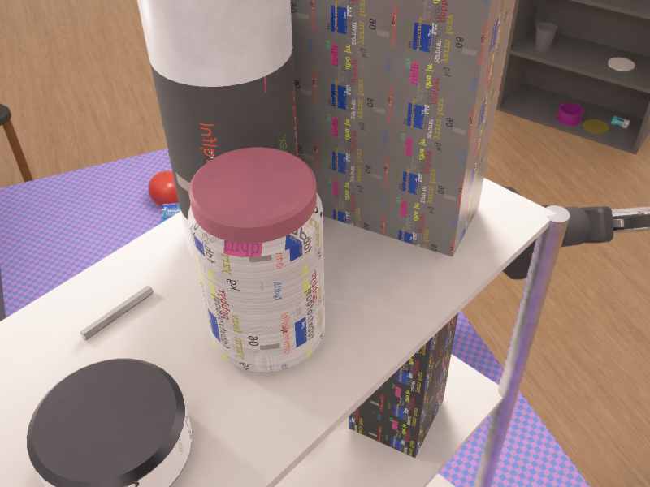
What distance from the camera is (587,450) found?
1780 mm

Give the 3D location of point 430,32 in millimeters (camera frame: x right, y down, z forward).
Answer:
(62, -124, 417)

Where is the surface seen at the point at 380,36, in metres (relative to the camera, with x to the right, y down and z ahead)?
(0.034, -0.126, 0.434)

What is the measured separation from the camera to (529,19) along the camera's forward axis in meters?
2.769

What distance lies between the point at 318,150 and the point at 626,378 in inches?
66.75

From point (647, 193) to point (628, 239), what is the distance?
0.270m

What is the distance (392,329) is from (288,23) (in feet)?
0.675

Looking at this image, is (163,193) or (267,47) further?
(163,193)

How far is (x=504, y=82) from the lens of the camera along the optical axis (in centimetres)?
281.3

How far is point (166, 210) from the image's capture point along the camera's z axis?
122.3cm

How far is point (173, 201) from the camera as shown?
4.225 ft

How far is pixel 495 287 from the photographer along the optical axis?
218.8 centimetres

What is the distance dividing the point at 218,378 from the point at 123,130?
256.4 cm

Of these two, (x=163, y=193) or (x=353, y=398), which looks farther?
(x=163, y=193)

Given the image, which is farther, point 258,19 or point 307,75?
point 307,75

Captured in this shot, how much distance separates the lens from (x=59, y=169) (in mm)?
2663

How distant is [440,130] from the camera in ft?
1.500

